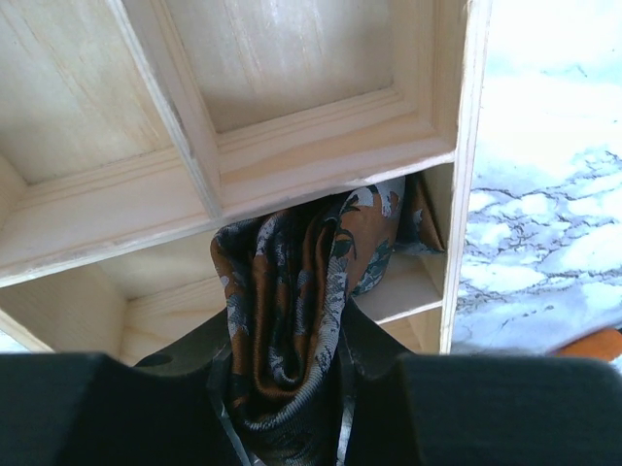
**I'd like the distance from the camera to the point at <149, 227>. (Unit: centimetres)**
11.1 centimetres

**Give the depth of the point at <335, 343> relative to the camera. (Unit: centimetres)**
8.6 centimetres

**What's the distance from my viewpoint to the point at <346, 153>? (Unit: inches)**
4.7 inches

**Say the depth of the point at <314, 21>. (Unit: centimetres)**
13.0 centimetres

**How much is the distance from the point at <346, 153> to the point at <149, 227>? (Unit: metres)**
0.064 metres

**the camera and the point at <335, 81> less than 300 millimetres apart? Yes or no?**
Yes

